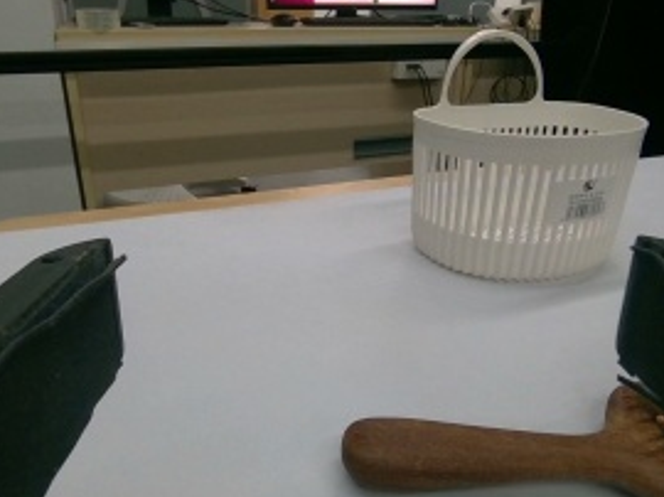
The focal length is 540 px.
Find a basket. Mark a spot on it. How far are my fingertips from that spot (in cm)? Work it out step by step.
Where the fingertips would meet: at (356, 262), depth ≈ 11.4 cm
Basket: at (522, 166), depth ≈ 32.4 cm
Forward = object depth − fingertip depth = 32.4 − 11.4 = 21.0 cm
Right of the fingertips ≈ 11.9 cm
Down from the fingertips ≈ -4.4 cm
Straight-line distance = √(forward² + right² + down²) = √(21.0² + 11.9² + (-4.4)²) = 24.5 cm
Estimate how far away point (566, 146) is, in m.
0.316
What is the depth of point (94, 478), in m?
0.208
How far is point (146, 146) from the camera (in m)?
1.452
